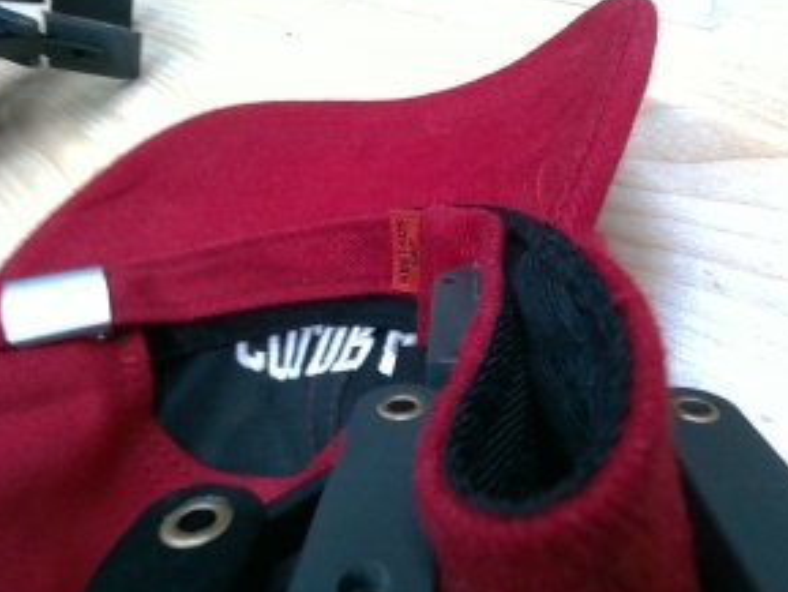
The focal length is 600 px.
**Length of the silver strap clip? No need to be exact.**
29 millimetres

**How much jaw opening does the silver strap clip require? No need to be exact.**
19 millimetres

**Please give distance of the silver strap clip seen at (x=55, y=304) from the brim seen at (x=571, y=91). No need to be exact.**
160 millimetres

